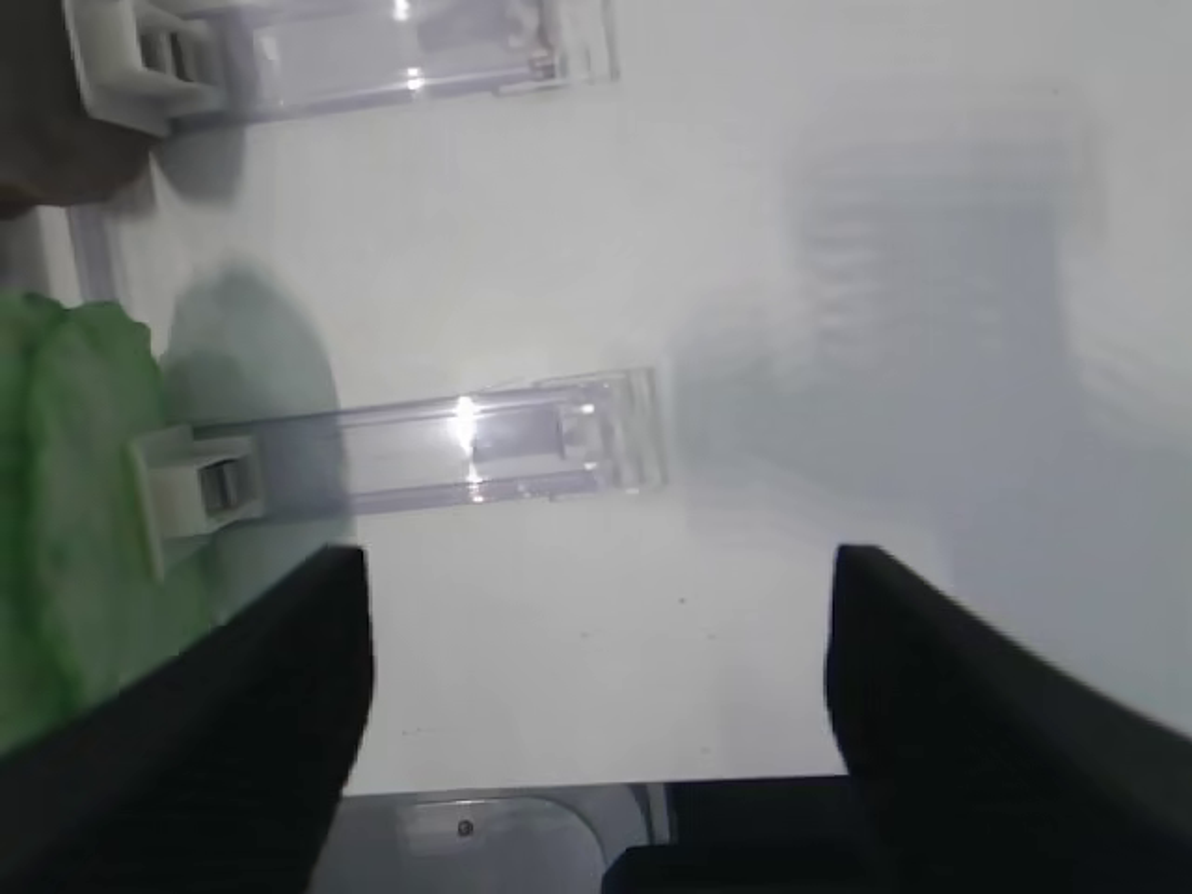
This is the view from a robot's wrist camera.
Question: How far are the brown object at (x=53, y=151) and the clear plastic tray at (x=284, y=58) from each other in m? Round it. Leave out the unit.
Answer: 0.08

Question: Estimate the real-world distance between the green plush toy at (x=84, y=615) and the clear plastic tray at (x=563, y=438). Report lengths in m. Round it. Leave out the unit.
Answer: 0.14

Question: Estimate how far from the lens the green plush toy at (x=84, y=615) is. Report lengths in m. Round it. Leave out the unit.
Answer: 0.21

